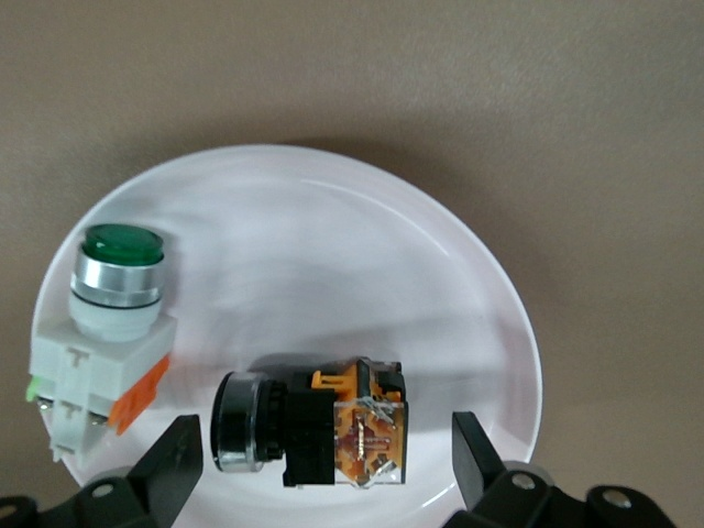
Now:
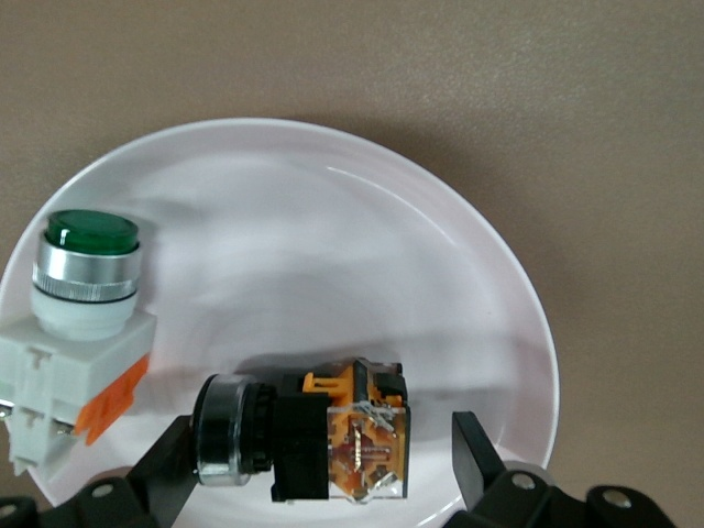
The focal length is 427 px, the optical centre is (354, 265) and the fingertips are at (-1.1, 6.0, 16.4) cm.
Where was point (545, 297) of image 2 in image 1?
[531, 304]
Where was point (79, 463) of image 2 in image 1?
[110, 451]
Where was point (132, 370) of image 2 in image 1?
[156, 367]
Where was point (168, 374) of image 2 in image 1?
[187, 371]
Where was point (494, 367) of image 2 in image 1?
[484, 365]
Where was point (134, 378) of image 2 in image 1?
[157, 376]
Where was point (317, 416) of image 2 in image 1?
[323, 411]
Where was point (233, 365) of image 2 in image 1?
[248, 363]
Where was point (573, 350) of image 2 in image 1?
[557, 351]
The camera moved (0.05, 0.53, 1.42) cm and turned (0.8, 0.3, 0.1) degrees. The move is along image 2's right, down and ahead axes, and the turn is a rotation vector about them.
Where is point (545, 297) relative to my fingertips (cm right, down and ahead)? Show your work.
Same point in image 1: (531, 304)
Lens distortion: small
With the camera's turn undone = (531, 304) rotated by (-0.8, -0.3, -0.1) degrees = (529, 310)
Disparity in x = 529 − 545 = -16 px
Pixels from centre = 529 − 354 = 175 px
Depth = (focal length × move right − pixels from centre × move ahead) / disparity = (427 × 0.05 − 175 × 1.42) / (-16) = (21.35 − 248.5) / (-16) = -227.15 / (-16) = 14.2 cm
Right of the camera = (x − centre x) × depth / focal length = (545 − 354) × 14.2 / 427 = 6.4 cm
Down from the camera = (y − centre y) × depth / focal length = (297 − 265) × 14.2 / 427 = 1.1 cm
From the fingertips = (right, down, depth) − fingertips = (6.4, 1.1, 14.2) − (-1.1, 6.0, 16.4) = (7.5, -4.9, -2.2) cm
Would closing now pinch that exact spot? no
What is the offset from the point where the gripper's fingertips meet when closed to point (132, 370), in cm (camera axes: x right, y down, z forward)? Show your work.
Same point in image 1: (156, 367)
Lens distortion: small
With the camera's turn undone = (156, 367) rotated by (-0.8, -0.3, -0.1) degrees = (153, 374)
Disparity in x = 153 − 132 = 21 px
Pixels from centre = 153 − 354 = -201 px
Depth = (focal length × move right − pixels from centre × move ahead) / disparity = (427 × 0.05 − (-201) × 1.42) / 21 = (21.35 − (-285.42)) / 21 = 306.77 / 21 = 14.6 cm
Right of the camera = (x − centre x) × depth / focal length = (132 − 354) × 14.6 / 427 = -7.6 cm
Down from the camera = (y − centre y) × depth / focal length = (370 − 265) × 14.6 / 427 = 3.6 cm
From the fingertips = (right, down, depth) − fingertips = (-7.6, 3.6, 14.6) − (-1.1, 6.0, 16.4) = (-6.5, -2.4, -1.8) cm
Would closing now pinch that exact spot? no
